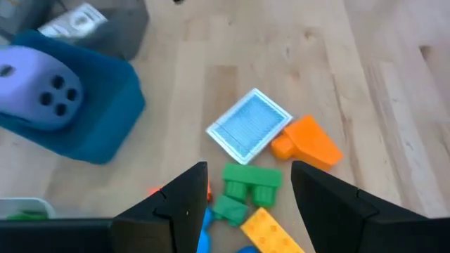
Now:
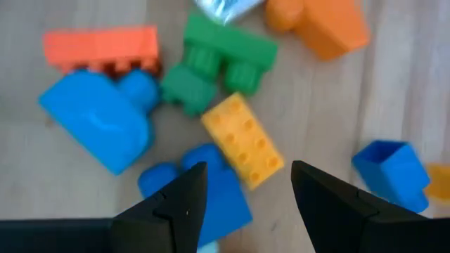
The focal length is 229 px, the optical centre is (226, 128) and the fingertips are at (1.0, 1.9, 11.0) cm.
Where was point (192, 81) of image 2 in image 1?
[231, 203]
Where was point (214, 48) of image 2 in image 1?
[241, 181]
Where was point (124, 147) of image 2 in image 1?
out of view
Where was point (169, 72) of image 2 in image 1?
[216, 200]
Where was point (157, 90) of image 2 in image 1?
[210, 212]
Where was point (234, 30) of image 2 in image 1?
[252, 168]
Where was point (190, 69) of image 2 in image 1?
[229, 196]
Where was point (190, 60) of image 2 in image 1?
[228, 191]
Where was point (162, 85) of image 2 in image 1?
[213, 209]
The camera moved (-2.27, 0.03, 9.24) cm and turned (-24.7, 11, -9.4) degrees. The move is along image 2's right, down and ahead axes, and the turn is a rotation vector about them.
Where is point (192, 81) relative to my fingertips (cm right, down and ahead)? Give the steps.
Same point in image 1: (231, 203)
Lens distortion: small, but the shift is too small to rely on once the turn is undone
Depth ≈ 14.1 cm
Right of the camera = (x - centre x) × depth / focal length = (192 - 226) × 14.1 / 229 = -2.1 cm
Down from the camera = (y - centre y) × depth / focal length = (81 - 128) × 14.1 / 229 = -2.9 cm
From the fingertips = (right, down, depth) - fingertips = (-2.1, -2.9, 14.1) - (1.0, 1.9, 11.0) = (-3.1, -4.8, 3.1) cm
Between the fingers? no
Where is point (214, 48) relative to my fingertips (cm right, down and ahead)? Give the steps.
Same point in image 1: (241, 181)
Lens distortion: small
Corrected for the turn = (241, 181) rotated by (24.7, -11, 9.4) degrees = (196, 79)
Parallax in y = 79 - 48 = 31 px
Pixels from centre = 79 - 128 = -49 px
Depth = (focal length × move down - pixels from centre × move ahead) / parallax = (229 × 0.03 - (-49) × 9.24) / 31 = (6.87 - (-452.76)) / 31 = 459.63 / 31 = 14.8 cm
Right of the camera = (x - centre x) × depth / focal length = (214 - 226) × 14.8 / 229 = -0.8 cm
Down from the camera = (y - centre y) × depth / focal length = (48 - 128) × 14.8 / 229 = -5.2 cm
From the fingertips = (right, down, depth) - fingertips = (-0.8, -5.2, 14.8) - (1.0, 1.9, 11.0) = (-1.8, -7.1, 3.8) cm
Between the fingers? no
